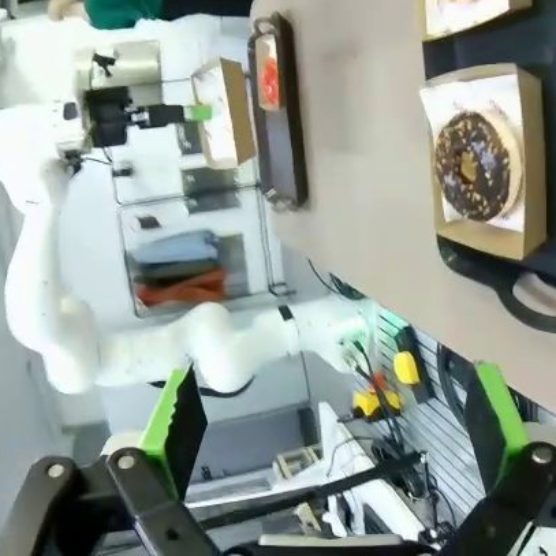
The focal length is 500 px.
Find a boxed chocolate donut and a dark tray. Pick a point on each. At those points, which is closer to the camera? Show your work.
Boxed chocolate donut: at (482, 111), depth ≈ 36.3 cm
Dark tray: at (280, 126), depth ≈ 98.8 cm
Comparison: 36.3 < 98.8
Answer: boxed chocolate donut
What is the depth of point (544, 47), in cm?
32.5
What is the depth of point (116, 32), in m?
3.806
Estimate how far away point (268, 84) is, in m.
0.938
